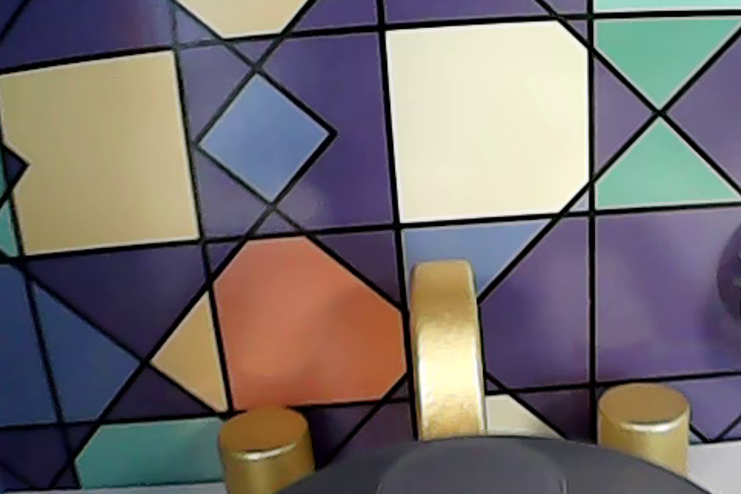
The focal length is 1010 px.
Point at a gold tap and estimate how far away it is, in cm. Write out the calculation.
Location: (446, 350)
Edge pixels: (411, 351), (480, 346)
Size in pixels = sqrt((480 - 411)^2 + (351 - 346)^2) = 69 px
True size: about 1.8 cm
Distance = focal length * true size / size in pixels = 1010 * 1.8 / 69 = 26.3 cm
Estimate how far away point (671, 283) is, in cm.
32.1
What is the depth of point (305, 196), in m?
0.30
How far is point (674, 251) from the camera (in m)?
0.32
